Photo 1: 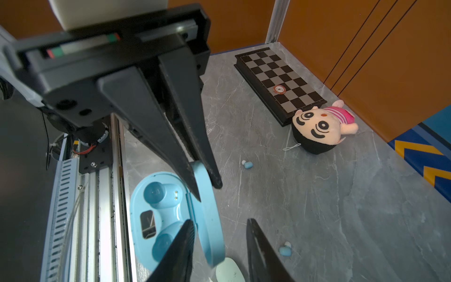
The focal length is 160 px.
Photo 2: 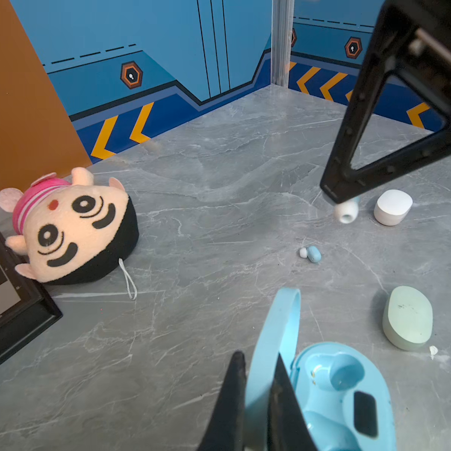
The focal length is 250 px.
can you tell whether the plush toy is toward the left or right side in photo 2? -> left
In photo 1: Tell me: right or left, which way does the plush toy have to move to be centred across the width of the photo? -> left
